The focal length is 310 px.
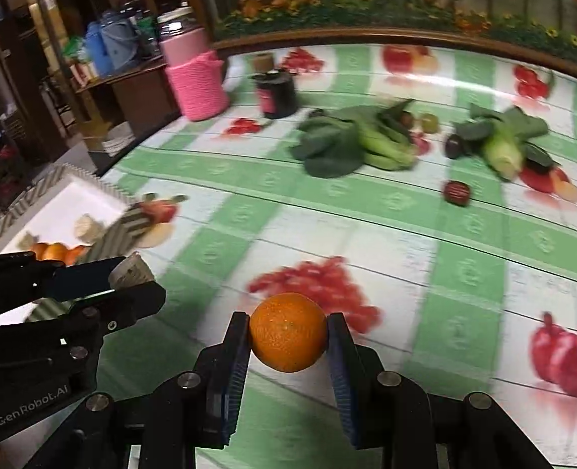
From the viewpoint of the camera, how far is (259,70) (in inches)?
14.67

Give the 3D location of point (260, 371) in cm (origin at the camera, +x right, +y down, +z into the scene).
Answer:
(-1.6, 8.2, 17.3)

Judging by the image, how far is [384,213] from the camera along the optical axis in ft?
0.81

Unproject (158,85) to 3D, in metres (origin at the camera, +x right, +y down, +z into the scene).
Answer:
(-0.617, -0.716, 1.271)

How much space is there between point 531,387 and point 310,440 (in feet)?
0.45

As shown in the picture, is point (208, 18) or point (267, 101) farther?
point (208, 18)

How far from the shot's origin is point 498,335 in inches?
6.14

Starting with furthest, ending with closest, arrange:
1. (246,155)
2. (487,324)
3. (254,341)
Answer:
(246,155), (487,324), (254,341)

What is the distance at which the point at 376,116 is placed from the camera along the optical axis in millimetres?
299

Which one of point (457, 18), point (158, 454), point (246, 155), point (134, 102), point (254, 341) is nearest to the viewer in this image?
point (158, 454)

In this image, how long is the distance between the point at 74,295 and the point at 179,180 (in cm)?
22.2

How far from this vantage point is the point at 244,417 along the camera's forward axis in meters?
0.15

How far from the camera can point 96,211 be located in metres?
0.32

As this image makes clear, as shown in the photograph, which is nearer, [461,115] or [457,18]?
[461,115]

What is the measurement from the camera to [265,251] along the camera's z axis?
0.789 feet

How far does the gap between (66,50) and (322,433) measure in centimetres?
214.1

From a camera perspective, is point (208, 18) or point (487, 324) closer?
point (487, 324)

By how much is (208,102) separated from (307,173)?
24.6cm

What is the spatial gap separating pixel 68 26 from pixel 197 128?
1920 millimetres

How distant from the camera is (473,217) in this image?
0.744 ft

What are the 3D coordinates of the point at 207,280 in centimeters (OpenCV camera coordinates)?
(-6.2, 3.5, 23.0)

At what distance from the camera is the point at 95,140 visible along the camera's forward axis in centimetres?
190.5

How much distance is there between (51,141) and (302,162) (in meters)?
3.89
